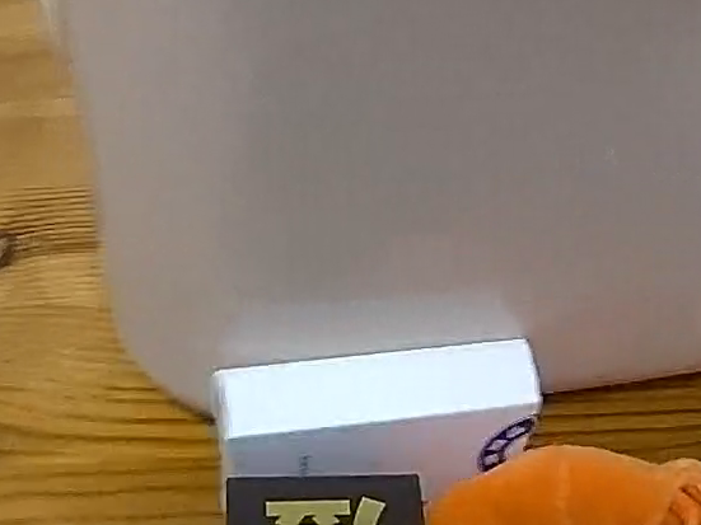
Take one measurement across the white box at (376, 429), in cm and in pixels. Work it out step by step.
Physical size ≈ 5.9 cm
Edge pixels: (221, 446), (537, 412)
Size in pixels = √((537 - 221)² + (446 - 412)²) = 318 px
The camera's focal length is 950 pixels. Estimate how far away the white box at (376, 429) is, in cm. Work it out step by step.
Distance from the camera = focal length · physical size / size in pixels = 950 · 5.9 / 318 = 17.6 cm
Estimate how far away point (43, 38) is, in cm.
31.5
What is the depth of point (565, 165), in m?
0.147
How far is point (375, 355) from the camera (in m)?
0.178
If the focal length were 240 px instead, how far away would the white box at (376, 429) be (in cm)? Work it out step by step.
Distance from the camera = focal length · physical size / size in pixels = 240 · 5.9 / 318 = 4.5 cm
